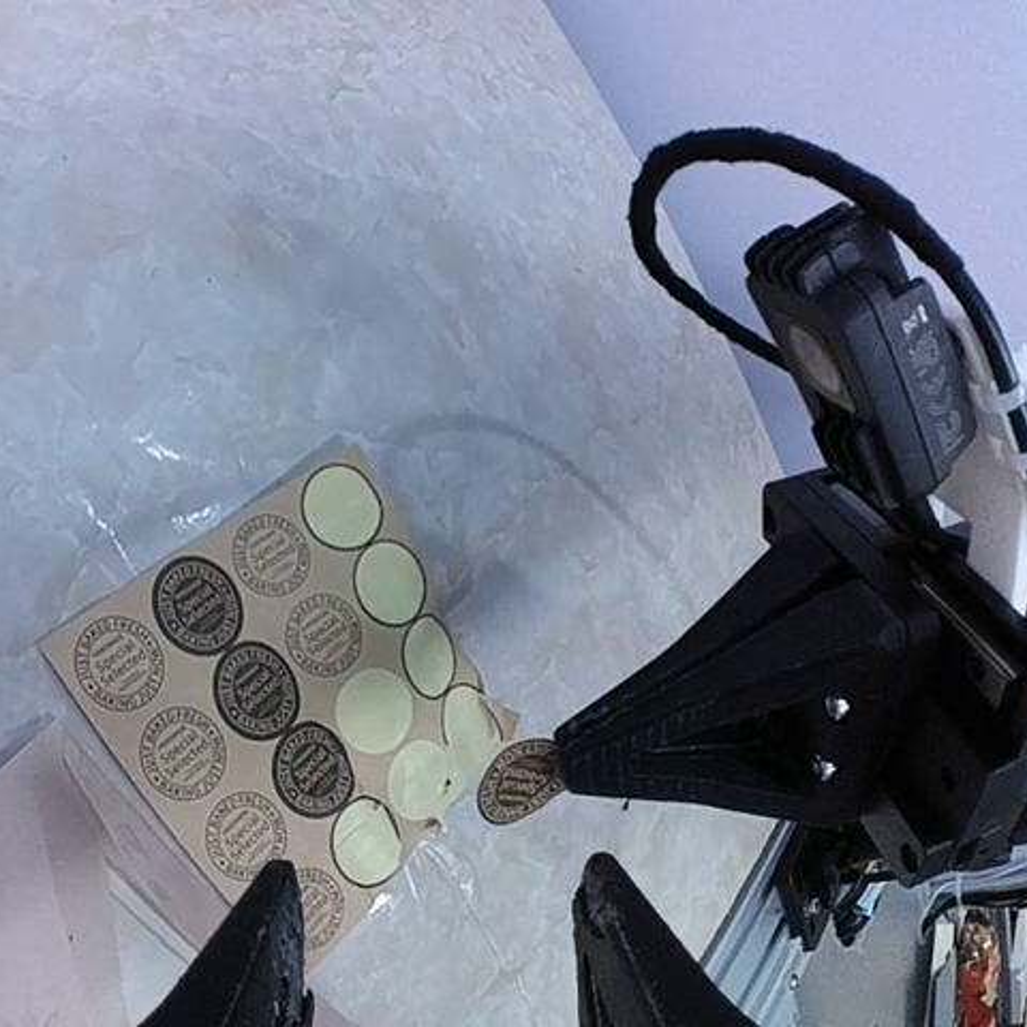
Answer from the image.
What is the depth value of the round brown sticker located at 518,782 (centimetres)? 16.8 centimetres
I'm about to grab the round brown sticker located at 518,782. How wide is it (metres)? 0.021 metres
